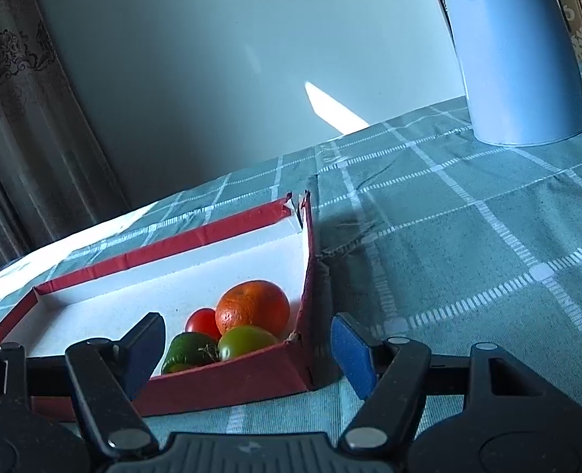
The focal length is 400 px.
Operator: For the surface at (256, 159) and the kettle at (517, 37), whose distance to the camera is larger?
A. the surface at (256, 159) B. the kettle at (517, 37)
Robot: A
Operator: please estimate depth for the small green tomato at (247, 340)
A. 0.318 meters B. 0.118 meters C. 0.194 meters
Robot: C
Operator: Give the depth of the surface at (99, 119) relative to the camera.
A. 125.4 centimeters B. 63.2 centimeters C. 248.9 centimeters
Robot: A
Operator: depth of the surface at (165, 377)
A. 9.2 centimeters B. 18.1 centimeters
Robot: B
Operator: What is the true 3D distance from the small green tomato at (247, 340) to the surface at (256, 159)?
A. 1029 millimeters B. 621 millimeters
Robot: A
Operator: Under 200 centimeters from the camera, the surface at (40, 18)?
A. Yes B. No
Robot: A
